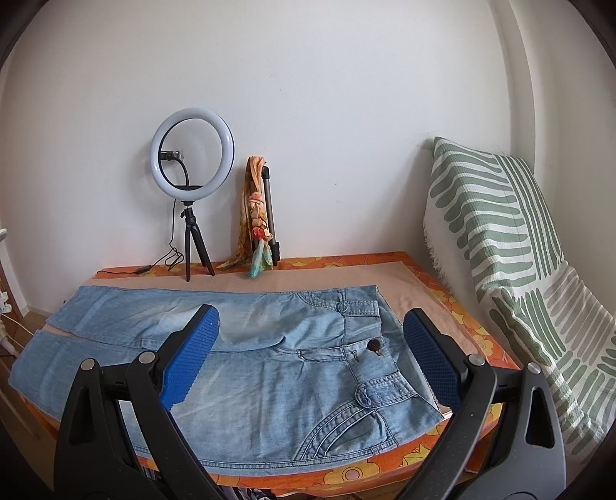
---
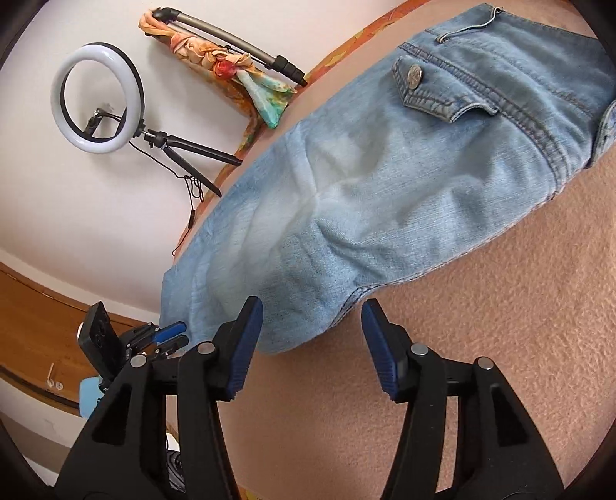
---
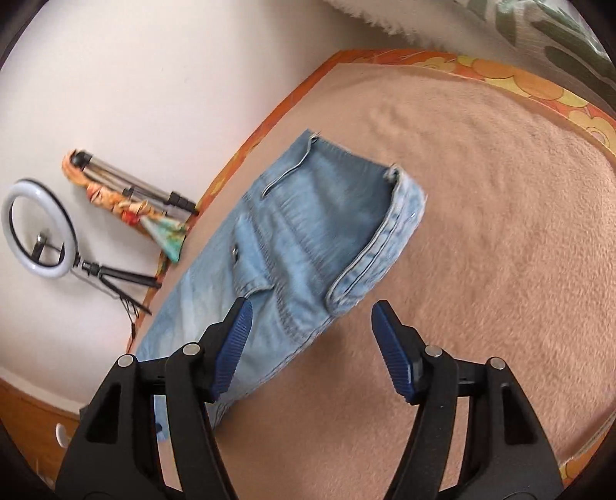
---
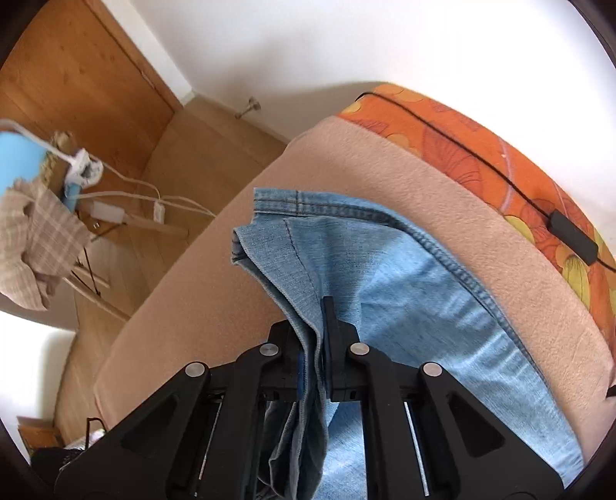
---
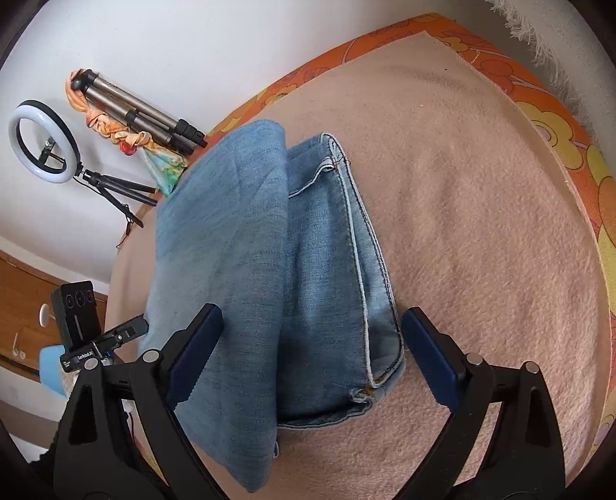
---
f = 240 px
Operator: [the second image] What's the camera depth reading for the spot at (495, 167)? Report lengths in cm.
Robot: 7.8
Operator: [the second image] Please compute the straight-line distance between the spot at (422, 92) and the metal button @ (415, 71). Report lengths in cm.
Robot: 2.0
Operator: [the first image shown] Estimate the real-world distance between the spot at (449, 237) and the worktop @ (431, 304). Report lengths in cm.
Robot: 22.4
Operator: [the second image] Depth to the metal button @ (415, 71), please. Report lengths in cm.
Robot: 11.2
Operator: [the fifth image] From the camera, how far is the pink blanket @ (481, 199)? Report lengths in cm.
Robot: 10.3
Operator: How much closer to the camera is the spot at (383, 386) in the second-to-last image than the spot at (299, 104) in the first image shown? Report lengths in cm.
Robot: 52.3
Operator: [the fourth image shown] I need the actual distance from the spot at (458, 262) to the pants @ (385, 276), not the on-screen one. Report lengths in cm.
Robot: 5.7
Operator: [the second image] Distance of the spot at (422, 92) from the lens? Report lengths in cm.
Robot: 11.0
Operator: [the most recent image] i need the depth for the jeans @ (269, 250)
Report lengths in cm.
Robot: 11.9
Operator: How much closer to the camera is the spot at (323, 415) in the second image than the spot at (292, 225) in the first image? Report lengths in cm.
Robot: 59.6
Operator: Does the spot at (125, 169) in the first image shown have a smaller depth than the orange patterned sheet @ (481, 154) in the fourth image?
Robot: Nope.
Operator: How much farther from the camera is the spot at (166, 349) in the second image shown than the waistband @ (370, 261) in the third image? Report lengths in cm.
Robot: 11.9
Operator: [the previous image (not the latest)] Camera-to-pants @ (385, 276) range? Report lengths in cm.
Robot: 13.8
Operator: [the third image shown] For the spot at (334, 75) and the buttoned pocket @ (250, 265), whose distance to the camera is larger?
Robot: spot at (334, 75)
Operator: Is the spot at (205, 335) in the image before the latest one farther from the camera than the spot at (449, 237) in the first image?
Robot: Nope.
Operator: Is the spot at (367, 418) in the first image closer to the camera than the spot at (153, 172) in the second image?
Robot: Yep.
